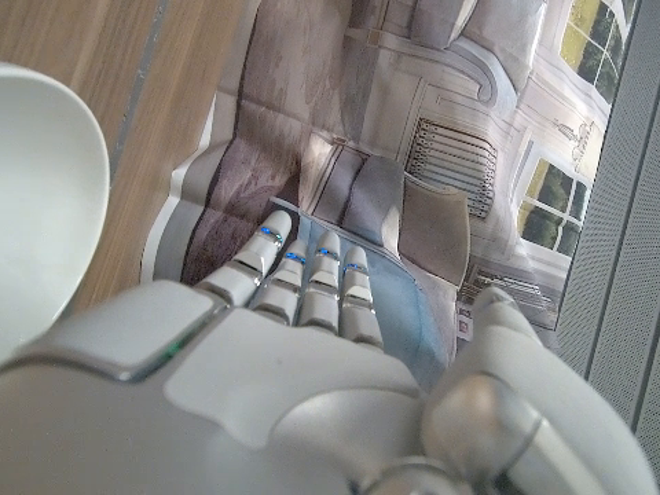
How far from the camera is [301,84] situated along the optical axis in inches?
24.13

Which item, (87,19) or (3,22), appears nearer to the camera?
(3,22)

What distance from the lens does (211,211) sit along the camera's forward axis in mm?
518

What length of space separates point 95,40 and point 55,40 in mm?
40

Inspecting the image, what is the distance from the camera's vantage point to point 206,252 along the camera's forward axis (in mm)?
503

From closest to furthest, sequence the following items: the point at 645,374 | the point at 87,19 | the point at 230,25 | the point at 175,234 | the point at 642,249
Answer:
the point at 87,19 < the point at 175,234 < the point at 230,25 < the point at 645,374 < the point at 642,249

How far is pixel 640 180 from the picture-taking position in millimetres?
1147

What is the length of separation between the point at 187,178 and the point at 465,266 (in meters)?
0.55

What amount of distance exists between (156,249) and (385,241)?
0.39m

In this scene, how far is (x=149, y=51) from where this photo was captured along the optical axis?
344 mm

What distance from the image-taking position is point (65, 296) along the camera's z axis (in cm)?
20.2

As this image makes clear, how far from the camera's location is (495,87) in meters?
0.56

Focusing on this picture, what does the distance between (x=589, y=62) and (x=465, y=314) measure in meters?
0.59

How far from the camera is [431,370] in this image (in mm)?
586

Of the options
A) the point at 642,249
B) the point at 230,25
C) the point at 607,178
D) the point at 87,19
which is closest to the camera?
the point at 87,19

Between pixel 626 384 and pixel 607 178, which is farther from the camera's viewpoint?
pixel 607 178

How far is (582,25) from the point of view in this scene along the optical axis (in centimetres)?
60.9

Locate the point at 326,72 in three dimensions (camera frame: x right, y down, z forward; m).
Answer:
(-0.002, -0.318, 0.612)

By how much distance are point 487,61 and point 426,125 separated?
15.8cm

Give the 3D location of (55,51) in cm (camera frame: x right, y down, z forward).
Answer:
(-18.3, -12.3, 23.4)

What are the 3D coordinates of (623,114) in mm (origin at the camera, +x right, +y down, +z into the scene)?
(1356, -567, 1263)

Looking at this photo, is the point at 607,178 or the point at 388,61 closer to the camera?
the point at 388,61

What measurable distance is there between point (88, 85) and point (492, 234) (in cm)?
62.5
